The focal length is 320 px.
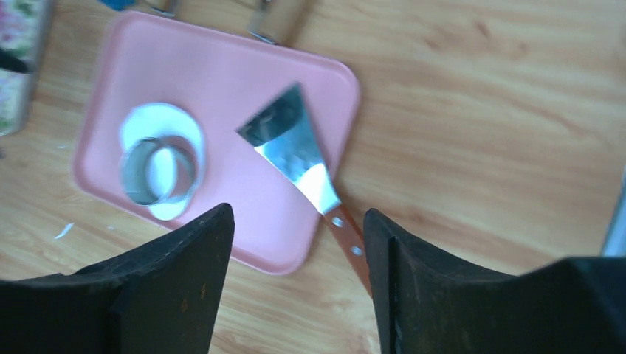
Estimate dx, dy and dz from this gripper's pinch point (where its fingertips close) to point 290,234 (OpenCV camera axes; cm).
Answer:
(-1.4, 4.2, 17.4)

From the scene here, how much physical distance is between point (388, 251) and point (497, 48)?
0.276 metres

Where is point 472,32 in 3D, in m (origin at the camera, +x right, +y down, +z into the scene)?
(0.148, -0.131, 0.287)

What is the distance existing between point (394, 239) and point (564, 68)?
0.280 metres

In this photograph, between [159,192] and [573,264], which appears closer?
[573,264]

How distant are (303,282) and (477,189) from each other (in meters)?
0.188

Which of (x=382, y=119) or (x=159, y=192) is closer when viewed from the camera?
(x=382, y=119)

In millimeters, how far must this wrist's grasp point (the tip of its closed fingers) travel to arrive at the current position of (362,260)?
165

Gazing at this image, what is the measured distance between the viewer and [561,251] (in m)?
0.268

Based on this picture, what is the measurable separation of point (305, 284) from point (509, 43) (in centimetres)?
29.5

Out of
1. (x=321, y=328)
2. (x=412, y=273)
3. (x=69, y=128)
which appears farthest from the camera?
(x=69, y=128)

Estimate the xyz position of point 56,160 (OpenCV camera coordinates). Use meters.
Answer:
(-0.323, -0.019, 0.400)

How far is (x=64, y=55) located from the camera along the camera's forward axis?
399mm

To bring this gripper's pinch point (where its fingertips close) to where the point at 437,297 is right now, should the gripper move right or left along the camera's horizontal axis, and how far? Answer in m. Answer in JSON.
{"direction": "right", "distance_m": 0.029}

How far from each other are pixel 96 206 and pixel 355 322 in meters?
0.333

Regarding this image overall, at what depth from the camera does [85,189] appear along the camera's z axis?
1.231 ft

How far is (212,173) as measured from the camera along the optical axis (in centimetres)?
34.5

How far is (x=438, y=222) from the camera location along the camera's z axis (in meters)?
0.292

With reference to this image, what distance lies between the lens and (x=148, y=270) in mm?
77

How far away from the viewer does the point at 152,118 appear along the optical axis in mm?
342

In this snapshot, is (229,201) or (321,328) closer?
(321,328)

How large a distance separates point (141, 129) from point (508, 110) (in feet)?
1.208

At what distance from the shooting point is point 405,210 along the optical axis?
29.9cm

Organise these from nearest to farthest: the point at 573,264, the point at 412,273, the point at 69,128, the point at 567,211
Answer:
1. the point at 573,264
2. the point at 412,273
3. the point at 567,211
4. the point at 69,128

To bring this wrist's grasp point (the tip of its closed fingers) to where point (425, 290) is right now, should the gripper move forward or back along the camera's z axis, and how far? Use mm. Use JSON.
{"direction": "back", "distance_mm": 87}

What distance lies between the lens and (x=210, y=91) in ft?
1.138

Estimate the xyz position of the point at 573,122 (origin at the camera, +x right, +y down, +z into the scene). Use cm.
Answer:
(22.5, -4.5, 26.7)
